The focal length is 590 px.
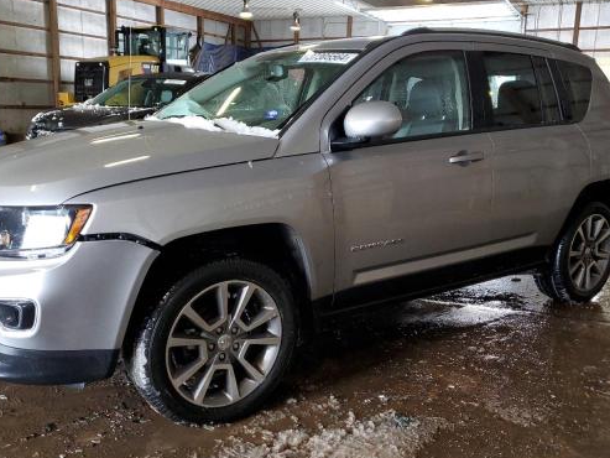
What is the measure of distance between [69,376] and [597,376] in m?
2.53

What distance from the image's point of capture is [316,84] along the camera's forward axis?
9.24ft

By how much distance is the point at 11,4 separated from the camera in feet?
50.8

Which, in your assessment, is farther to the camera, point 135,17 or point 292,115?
point 135,17

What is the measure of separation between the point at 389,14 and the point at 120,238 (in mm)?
20173

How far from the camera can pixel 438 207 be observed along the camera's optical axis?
295 cm

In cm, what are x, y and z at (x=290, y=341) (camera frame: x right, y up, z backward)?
(-7, -49, -258)

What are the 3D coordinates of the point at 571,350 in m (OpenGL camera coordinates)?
(1.50, -0.69, -3.40)

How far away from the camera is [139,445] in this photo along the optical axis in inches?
92.2

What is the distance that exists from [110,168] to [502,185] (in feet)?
6.85

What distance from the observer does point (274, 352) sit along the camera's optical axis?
2561 millimetres

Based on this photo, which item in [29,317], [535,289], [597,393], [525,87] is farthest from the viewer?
[535,289]

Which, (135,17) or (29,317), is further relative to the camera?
(135,17)

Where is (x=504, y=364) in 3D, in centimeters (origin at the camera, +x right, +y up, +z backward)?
(106, -72, -319)

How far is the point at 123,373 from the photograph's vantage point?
297cm

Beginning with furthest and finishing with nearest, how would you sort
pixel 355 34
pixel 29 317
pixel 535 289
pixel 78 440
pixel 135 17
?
1. pixel 355 34
2. pixel 135 17
3. pixel 535 289
4. pixel 78 440
5. pixel 29 317

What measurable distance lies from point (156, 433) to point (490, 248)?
2000 millimetres

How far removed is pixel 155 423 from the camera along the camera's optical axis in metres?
2.50

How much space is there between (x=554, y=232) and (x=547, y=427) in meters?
1.51

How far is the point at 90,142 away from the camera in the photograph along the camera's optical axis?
98.1 inches

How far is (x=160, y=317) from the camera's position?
221 cm

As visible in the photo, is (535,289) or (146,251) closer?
(146,251)

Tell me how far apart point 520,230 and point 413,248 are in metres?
0.89
